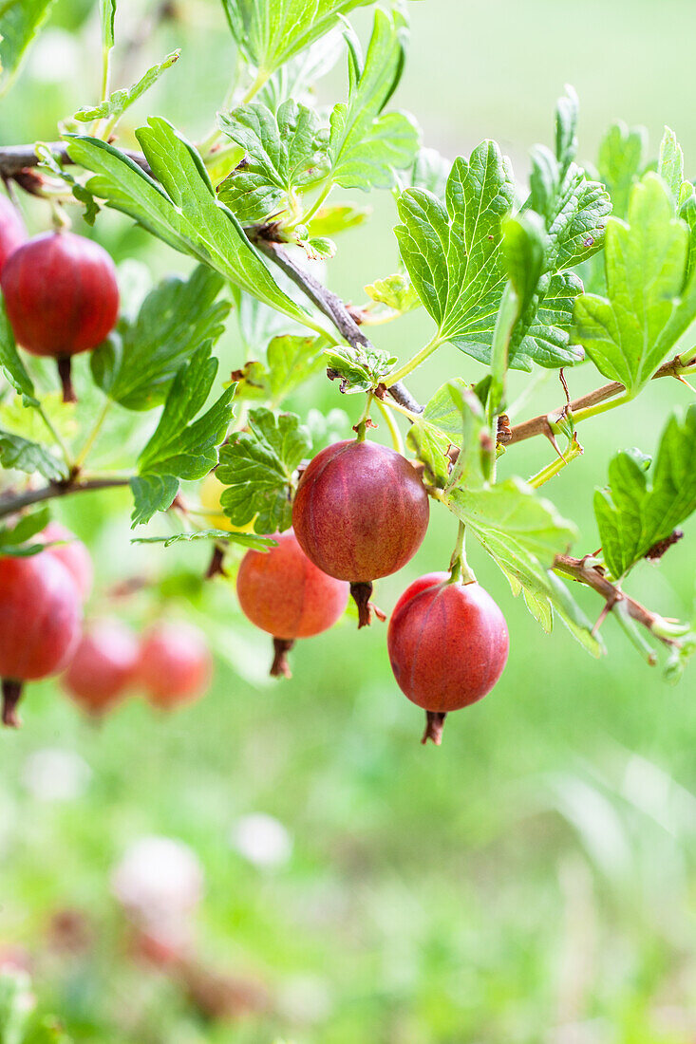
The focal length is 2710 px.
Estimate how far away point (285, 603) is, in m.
0.417
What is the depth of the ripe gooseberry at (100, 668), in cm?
63.6
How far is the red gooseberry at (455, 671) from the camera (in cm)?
39.6
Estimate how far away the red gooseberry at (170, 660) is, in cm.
66.7
